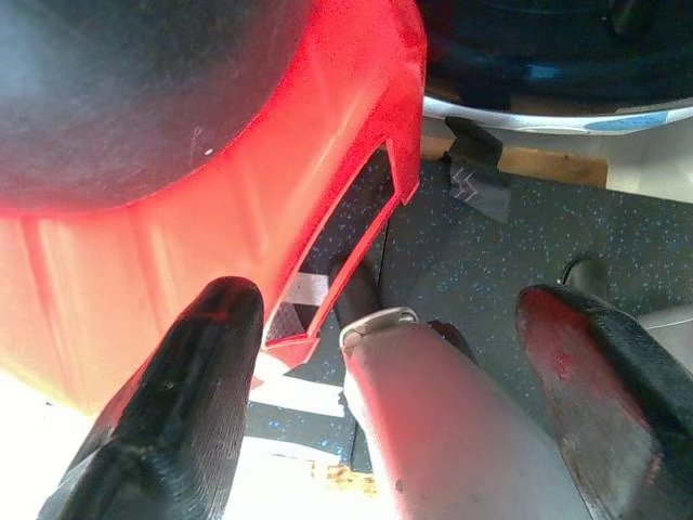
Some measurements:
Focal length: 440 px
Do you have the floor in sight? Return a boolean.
true
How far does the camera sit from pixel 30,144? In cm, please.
11.6
